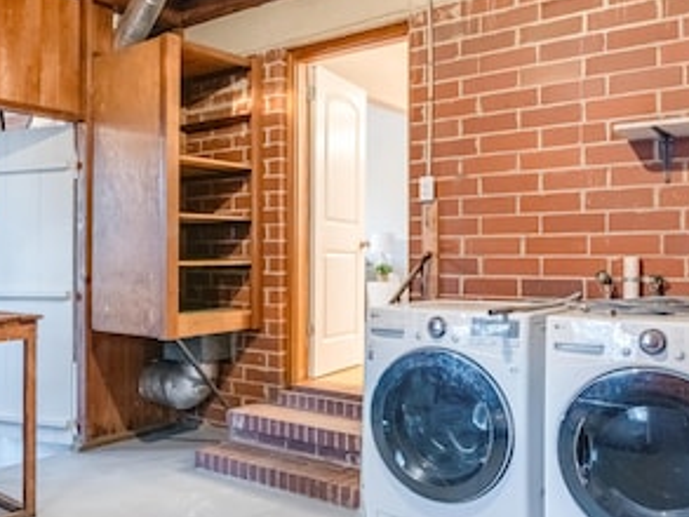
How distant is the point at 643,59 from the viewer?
313cm

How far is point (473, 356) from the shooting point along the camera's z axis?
2.66 metres

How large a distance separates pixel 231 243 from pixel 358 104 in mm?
1240

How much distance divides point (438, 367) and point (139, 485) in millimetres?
1719

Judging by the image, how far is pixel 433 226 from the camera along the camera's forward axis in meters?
3.70

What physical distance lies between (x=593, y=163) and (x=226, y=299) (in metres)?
2.31

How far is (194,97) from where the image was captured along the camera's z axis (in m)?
4.69

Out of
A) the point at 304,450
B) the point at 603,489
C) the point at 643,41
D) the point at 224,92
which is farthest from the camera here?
the point at 224,92

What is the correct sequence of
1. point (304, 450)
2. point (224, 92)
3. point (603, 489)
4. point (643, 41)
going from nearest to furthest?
point (603, 489) → point (643, 41) → point (304, 450) → point (224, 92)

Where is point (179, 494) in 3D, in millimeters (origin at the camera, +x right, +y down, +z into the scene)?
(-785, 1114, 3414)

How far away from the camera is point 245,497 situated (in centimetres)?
342

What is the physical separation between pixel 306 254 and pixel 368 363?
1518mm

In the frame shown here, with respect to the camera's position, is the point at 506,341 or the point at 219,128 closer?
the point at 506,341

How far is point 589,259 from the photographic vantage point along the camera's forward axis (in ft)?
10.7

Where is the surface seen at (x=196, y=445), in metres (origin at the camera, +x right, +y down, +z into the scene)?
(-0.90, 1.12, 4.33)

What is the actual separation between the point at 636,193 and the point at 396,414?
1.35 metres

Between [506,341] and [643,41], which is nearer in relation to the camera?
[506,341]

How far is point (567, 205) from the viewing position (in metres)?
3.32

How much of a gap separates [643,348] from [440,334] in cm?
68

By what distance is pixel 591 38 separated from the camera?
10.7 ft

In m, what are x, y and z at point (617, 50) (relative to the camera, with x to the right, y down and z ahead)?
(1.13, -0.87, 3.19)

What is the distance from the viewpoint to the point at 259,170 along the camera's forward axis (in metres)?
4.37

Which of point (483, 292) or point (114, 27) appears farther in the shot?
point (114, 27)
